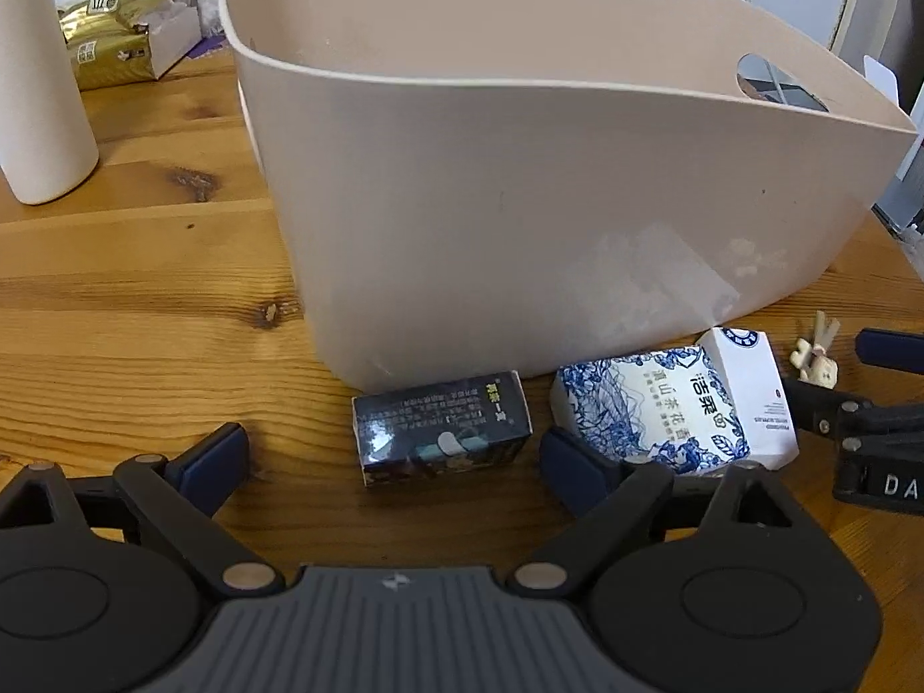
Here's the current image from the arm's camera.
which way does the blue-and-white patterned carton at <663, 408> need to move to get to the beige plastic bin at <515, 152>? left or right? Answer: Left.
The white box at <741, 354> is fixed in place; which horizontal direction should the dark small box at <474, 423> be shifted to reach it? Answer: Right.
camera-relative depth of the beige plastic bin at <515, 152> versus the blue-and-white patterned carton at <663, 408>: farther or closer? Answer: Closer.
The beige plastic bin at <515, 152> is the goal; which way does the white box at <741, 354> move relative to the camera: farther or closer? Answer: Closer.
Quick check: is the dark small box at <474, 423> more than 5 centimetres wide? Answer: No.
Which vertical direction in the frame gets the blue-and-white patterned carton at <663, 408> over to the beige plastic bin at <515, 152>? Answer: Up.
